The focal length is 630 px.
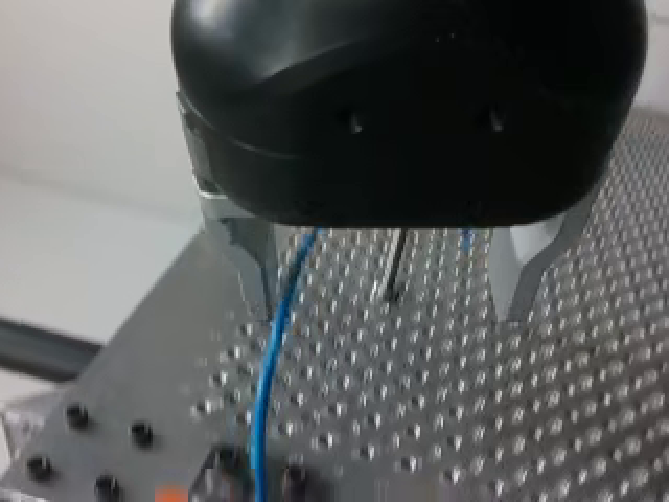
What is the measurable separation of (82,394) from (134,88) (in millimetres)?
1331

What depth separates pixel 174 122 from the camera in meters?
1.53

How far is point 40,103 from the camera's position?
158.8cm

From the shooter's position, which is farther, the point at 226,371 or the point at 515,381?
the point at 515,381

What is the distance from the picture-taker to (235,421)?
11.85 inches

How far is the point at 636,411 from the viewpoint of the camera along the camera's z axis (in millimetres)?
347

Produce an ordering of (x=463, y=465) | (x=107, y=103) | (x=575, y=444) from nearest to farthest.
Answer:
(x=463, y=465)
(x=575, y=444)
(x=107, y=103)

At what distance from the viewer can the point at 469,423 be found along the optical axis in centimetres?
32.1

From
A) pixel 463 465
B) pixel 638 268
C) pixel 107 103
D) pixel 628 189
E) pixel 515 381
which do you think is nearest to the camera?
pixel 463 465

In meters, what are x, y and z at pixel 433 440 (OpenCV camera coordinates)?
(0.048, 0.092, 0.309)

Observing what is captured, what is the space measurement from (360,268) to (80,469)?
0.21 metres

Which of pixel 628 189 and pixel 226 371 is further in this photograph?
pixel 628 189

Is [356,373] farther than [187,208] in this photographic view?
No

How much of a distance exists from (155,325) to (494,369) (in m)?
0.19

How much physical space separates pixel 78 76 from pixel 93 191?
314 millimetres

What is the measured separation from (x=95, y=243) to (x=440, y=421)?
141.1 centimetres

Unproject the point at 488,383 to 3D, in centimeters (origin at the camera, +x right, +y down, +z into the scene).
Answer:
(8.4, 7.3, 34.7)

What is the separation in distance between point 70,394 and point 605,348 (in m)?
0.30

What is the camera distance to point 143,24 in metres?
1.41

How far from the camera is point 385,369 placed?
0.35 meters

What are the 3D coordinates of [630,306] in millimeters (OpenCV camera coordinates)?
(201, 38, 432)

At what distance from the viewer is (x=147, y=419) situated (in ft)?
0.96

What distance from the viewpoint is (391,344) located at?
365 millimetres
